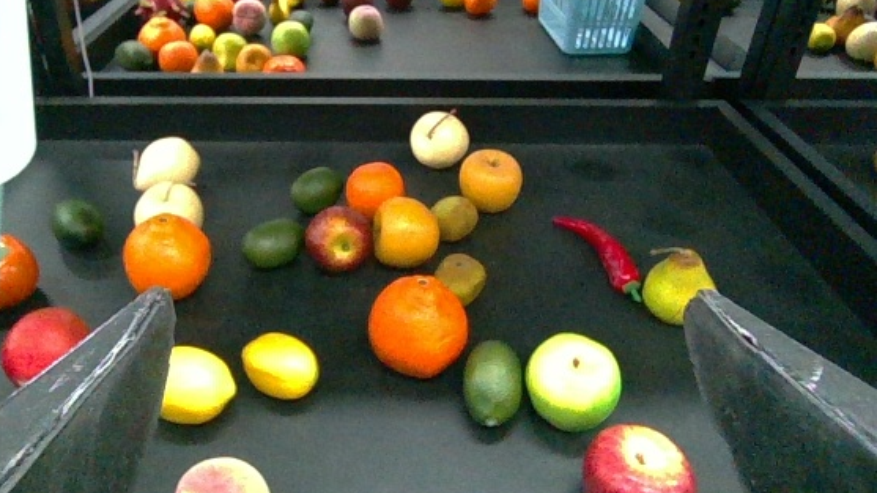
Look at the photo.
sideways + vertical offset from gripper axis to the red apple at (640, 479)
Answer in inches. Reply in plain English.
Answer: The alignment correction needed for the red apple at (640, 479) in the gripper's frame is 7.3in right and 13.8in down.
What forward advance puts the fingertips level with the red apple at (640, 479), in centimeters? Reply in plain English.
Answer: The approach-axis offset between the TCP and the red apple at (640, 479) is 20.3cm.
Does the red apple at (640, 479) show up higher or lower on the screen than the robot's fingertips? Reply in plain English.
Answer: The red apple at (640, 479) is lower in the frame.
